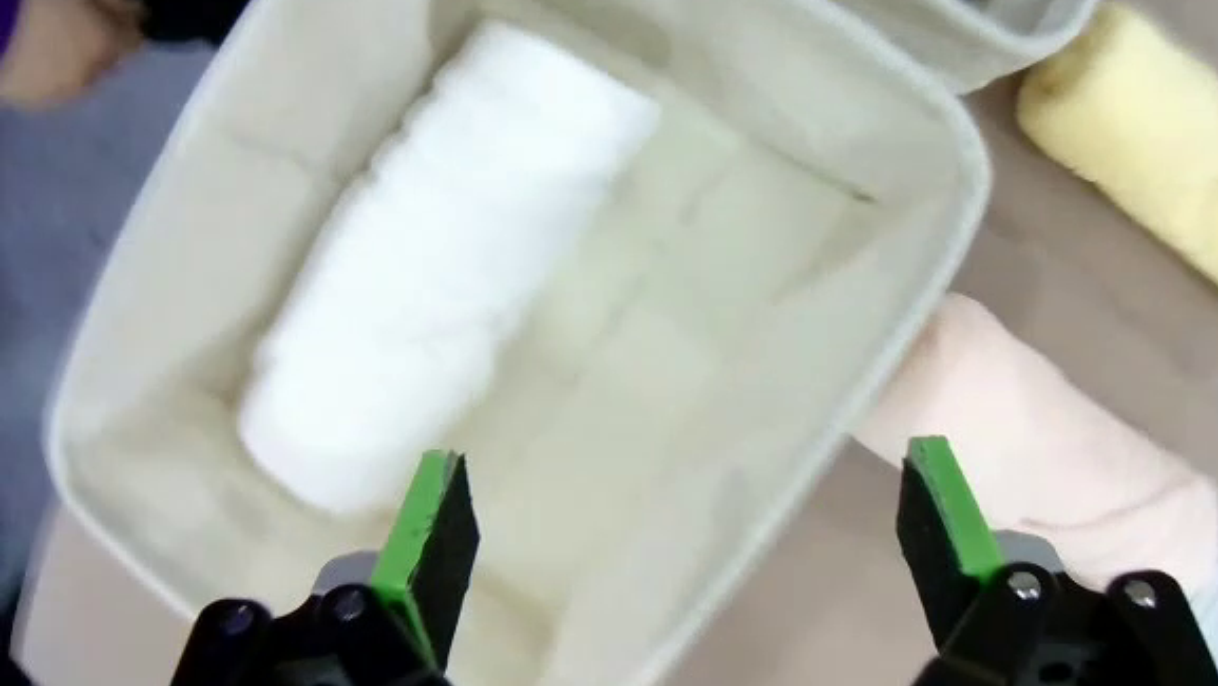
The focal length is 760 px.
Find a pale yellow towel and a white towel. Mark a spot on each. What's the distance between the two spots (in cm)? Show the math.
Pale yellow towel: at (1128, 110), depth ≈ 28.1 cm
White towel: at (438, 248), depth ≈ 27.3 cm
Gap in the image plane ≈ 28.6 cm
Depth gap = 28.1 - 27.3 = 0.8 cm
Straight-line distance = sqrt(gap in the image plane^2 + depth gap^2) = sqrt(28.6^2 + 0.8^2) = 28.6 cm
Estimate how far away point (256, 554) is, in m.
0.247
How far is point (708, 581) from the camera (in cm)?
21.4
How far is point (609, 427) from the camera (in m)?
0.341
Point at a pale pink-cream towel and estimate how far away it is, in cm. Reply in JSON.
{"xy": [1062, 471], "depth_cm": 28.5}
